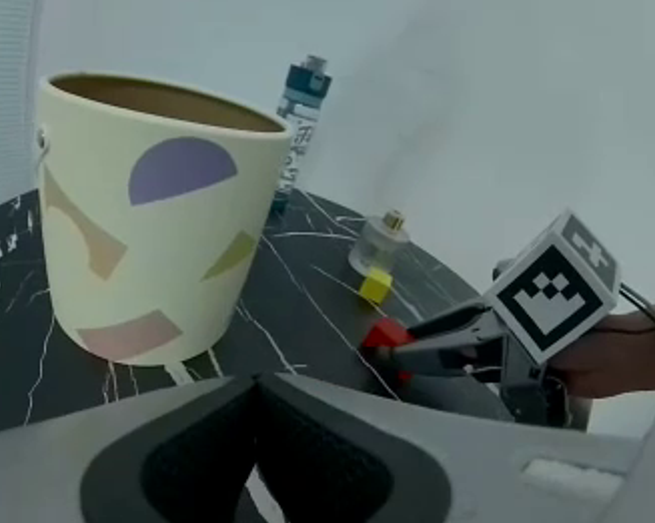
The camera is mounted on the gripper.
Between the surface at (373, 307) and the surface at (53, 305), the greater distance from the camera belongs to the surface at (373, 307).
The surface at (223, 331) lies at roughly 0.255 m from the camera.
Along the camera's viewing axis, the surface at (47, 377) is 0.152 m out.
